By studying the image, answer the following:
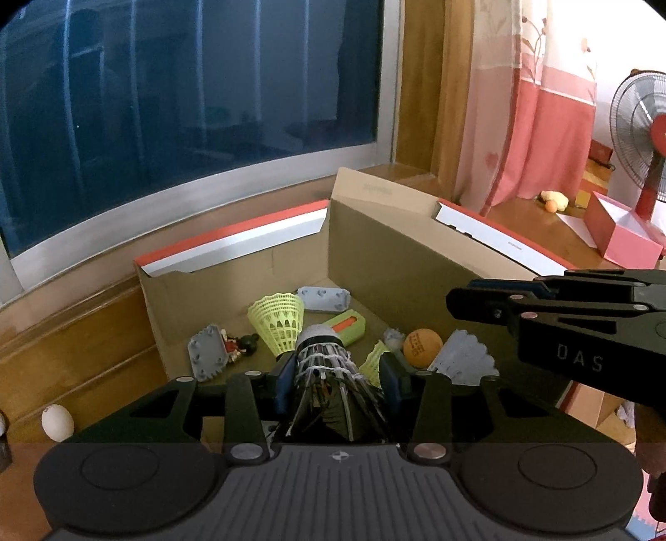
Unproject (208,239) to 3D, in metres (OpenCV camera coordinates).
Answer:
(-0.139, -0.048, 0.306)

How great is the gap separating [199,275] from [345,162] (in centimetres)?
36.0

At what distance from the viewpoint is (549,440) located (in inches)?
2.14

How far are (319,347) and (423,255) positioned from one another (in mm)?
181

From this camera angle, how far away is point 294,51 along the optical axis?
0.377 meters

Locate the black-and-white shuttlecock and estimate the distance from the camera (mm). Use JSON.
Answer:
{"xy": [323, 354], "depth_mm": 141}

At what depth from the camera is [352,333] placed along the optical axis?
0.339 meters

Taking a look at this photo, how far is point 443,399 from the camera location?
0.264 feet

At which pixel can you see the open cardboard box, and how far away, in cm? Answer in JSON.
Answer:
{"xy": [233, 287], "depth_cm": 35.6}

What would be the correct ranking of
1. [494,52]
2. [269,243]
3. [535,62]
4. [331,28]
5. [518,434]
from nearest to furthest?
[518,434] → [269,243] → [331,28] → [494,52] → [535,62]

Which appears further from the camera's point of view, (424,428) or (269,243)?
(269,243)

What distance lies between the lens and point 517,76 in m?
0.409

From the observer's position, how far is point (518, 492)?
42 millimetres

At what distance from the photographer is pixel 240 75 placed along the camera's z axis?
1.143ft

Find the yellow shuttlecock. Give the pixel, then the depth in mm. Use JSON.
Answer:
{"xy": [279, 321], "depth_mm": 316}

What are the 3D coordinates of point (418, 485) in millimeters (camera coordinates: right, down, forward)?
(15, 37, 48)

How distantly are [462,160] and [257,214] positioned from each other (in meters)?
0.488

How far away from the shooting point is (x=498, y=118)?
506 millimetres

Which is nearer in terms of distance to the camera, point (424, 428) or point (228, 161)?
point (424, 428)

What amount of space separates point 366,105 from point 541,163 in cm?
56.7
